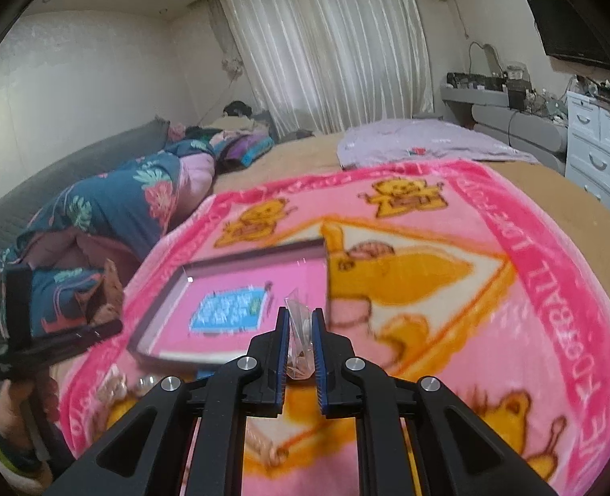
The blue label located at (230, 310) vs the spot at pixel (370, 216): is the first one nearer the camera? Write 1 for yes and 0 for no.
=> 1
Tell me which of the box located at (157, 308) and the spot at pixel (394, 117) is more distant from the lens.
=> the spot at pixel (394, 117)
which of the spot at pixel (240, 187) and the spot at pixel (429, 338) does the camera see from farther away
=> the spot at pixel (240, 187)
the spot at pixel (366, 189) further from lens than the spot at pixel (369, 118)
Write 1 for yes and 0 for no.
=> 0
